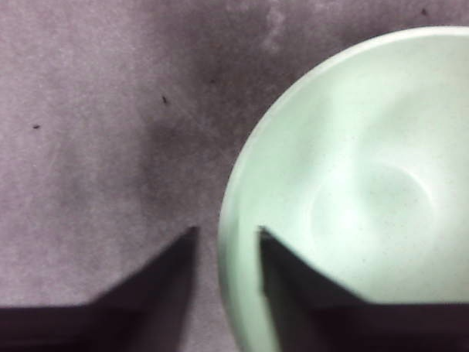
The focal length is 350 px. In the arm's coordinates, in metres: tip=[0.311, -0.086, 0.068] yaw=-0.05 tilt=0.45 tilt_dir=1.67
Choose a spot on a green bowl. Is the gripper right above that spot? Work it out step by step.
Green bowl: pixel (351, 169)
Spot straight below the gripper: (227, 237)
Error right in the image ≈ 0.060 m
Error up in the image ≈ 0.029 m
Image right, in the arm's axes = (cos(yaw), sin(yaw)) = (cos(-0.05), sin(-0.05)) = (0.999, -0.050)
Image up, in the arm's axes = (-sin(yaw), cos(yaw)) = (0.050, 0.999)
Move = error right × image right + error up × image up = 0.060 × (0.999, -0.050) + 0.029 × (0.050, 0.999) = (0.061, 0.026) m
Goal = tip + move = (0.311, -0.086) + (0.061, 0.026) = (0.372, -0.060) m
Distance to move = √(0.061² + 0.026²) = 0.066 m
Lined up (within 0.02 m)? 0.066 ≥ 0.02, so no
